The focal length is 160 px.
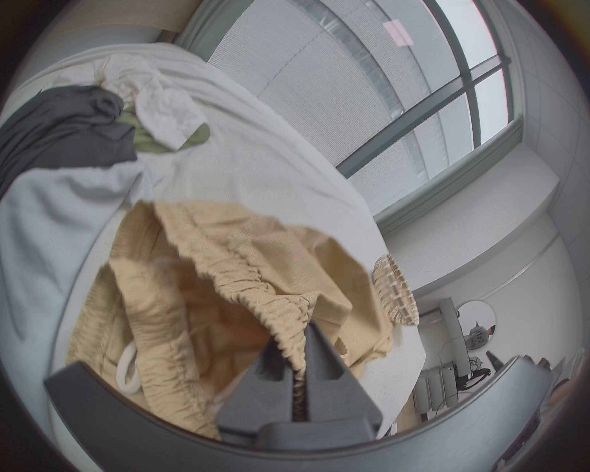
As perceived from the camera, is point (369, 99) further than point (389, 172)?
No

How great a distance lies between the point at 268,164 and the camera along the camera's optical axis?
0.377 m

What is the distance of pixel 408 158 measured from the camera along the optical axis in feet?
3.913

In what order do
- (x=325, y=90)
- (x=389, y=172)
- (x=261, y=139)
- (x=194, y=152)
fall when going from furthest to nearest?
1. (x=389, y=172)
2. (x=325, y=90)
3. (x=261, y=139)
4. (x=194, y=152)

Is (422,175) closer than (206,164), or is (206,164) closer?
(206,164)

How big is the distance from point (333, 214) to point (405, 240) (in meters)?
1.667

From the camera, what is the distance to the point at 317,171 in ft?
2.261

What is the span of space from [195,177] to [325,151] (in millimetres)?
1301

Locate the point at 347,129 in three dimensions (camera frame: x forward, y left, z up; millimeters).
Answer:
(1114, -429, 866)

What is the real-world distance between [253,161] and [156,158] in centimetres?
20.6

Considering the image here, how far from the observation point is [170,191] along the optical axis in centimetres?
16.3

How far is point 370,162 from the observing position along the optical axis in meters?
1.237

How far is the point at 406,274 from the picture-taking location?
5.118ft

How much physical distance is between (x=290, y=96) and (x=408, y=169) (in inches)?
49.58

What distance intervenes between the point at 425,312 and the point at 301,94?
108.80 inches

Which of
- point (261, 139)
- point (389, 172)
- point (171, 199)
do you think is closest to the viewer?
point (171, 199)

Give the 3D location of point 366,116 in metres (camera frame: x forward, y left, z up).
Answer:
(1.024, -0.575, 0.955)

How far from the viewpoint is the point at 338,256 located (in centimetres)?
17.8

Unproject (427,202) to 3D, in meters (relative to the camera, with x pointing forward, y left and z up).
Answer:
(1.443, -1.501, 0.375)

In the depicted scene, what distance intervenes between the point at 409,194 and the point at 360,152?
2.413 feet

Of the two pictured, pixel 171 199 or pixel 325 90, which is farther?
pixel 325 90

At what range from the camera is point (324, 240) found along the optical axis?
181mm

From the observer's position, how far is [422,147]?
110.1cm
